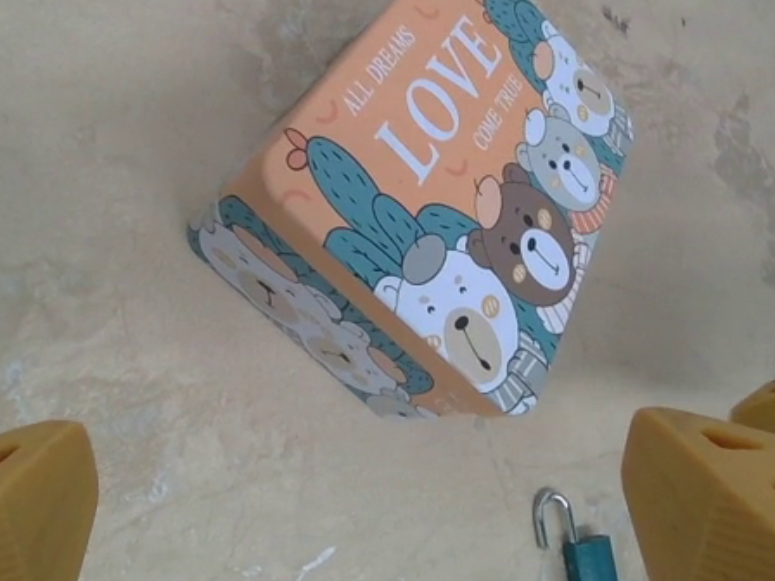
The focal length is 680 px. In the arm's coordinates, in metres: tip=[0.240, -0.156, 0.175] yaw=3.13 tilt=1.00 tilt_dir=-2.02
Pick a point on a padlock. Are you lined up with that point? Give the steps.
Padlock: pixel (590, 564)
Going straight down, the gripper lands at: (80, 469)
Error right in the picture ≈ 0.229 m
Error up in the picture ≈ -0.036 m
Picture right, in the arm's axes = (cos(yaw), sin(yaw)) = (cos(3.13), sin(3.13)) = (-1.000, 0.012)
Picture up, in the arm's axes = (-sin(yaw), cos(yaw)) = (-0.012, -1.000)
Move = error right × picture right + error up × picture up = 0.229 × (-1.000, 0.012) + (-0.036) × (-0.012, -1.000) = (-0.229, 0.039) m
Target = tip + move = (0.240, -0.156) + (-0.229, 0.039) = (0.011, -0.117) m
Distance to move = √((-0.229)² + 0.039²) = 0.232 m
Lined up (within 0.02 m)? 0.232 ≥ 0.02, so no
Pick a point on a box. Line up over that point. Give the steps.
Box: pixel (410, 223)
Going straight down, the gripper lands at: (80, 469)
Error right in the picture ≈ 0.079 m
Error up in the picture ≈ 0.078 m
Picture right, in the arm's axes = (cos(yaw), sin(yaw)) = (cos(3.13), sin(3.13)) = (-1.000, 0.012)
Picture up, in the arm's axes = (-sin(yaw), cos(yaw)) = (-0.012, -1.000)
Move = error right × picture right + error up × picture up = 0.079 × (-1.000, 0.012) + 0.078 × (-0.012, -1.000) = (-0.080, -0.077) m
Target = tip + move = (0.240, -0.156) + (-0.080, -0.077) = (0.160, -0.233) m
Distance to move = √((-0.080)² + (-0.077)²) = 0.111 m
Already lined up (within 0.02 m)? 0.111 ≥ 0.02, so no
